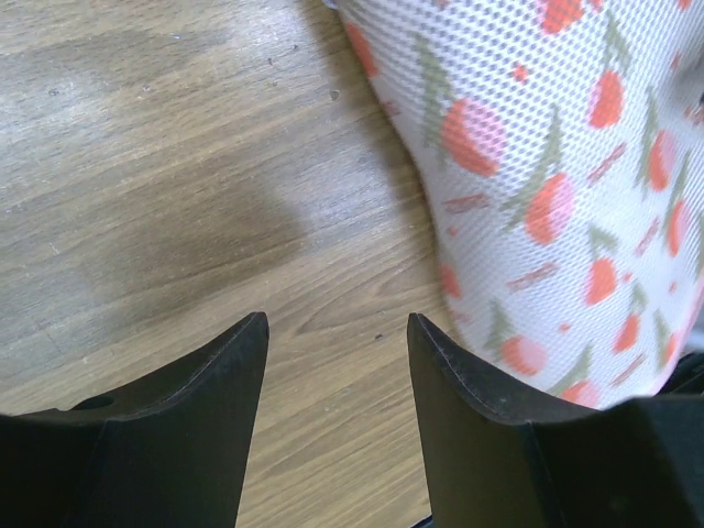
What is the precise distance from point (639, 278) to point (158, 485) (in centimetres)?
22.6

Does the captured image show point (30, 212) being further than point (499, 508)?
Yes

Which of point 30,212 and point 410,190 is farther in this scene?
point 410,190

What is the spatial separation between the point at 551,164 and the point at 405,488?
8.79 inches

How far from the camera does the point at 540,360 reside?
219 millimetres

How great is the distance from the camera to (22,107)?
5.57 inches

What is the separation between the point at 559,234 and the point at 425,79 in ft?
0.283

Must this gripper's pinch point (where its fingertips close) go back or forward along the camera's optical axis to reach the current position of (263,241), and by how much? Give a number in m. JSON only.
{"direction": "forward", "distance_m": 0.039}

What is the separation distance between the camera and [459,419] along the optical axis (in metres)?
0.078

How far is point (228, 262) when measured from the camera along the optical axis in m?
0.186

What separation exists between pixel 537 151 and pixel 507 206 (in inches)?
0.93

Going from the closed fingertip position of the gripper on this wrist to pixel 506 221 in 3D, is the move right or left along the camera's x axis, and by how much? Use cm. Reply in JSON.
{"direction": "right", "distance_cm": 6.9}

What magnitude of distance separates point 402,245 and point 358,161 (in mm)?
49

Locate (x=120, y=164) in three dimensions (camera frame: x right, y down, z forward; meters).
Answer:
(-0.087, -0.039, 0.158)

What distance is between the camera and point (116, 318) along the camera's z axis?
175mm

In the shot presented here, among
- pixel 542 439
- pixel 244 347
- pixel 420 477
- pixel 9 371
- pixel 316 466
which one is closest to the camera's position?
pixel 542 439

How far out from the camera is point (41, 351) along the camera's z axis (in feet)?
0.552

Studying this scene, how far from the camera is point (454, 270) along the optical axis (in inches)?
8.27

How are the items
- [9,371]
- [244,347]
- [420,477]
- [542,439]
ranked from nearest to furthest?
[542,439] → [244,347] → [9,371] → [420,477]

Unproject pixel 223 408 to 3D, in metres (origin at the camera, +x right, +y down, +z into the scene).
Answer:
(-0.030, 0.032, 0.100)

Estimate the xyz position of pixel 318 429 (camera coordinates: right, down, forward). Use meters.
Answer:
(-0.020, 0.088, 0.236)

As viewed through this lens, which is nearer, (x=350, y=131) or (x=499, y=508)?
(x=499, y=508)

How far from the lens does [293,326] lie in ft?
0.683

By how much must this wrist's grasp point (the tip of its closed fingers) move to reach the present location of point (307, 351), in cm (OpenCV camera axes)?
(-1.7, 2.2, 6.7)

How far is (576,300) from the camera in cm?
20.1

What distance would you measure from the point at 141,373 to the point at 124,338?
0.061 feet

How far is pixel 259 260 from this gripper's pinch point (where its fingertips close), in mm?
59
